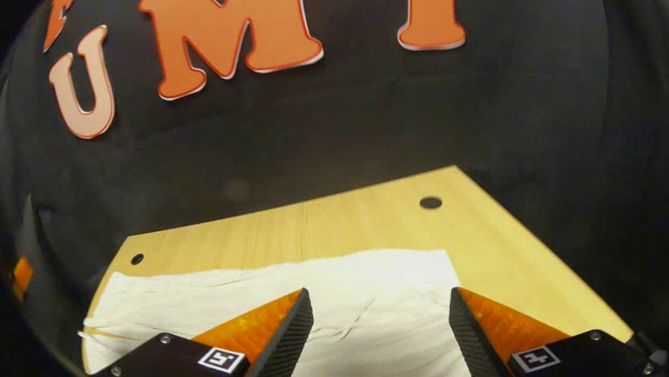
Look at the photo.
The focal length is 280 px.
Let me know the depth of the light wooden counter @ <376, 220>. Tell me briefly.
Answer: Somewhere near 61.8 cm.
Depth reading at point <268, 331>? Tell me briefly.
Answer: Around 10.4 cm.
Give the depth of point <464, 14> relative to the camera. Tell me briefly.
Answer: About 42.5 cm.
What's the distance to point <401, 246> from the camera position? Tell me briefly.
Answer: 52.6 cm, roughly.
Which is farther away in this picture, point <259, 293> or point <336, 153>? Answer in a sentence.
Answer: It's point <336, 153>.
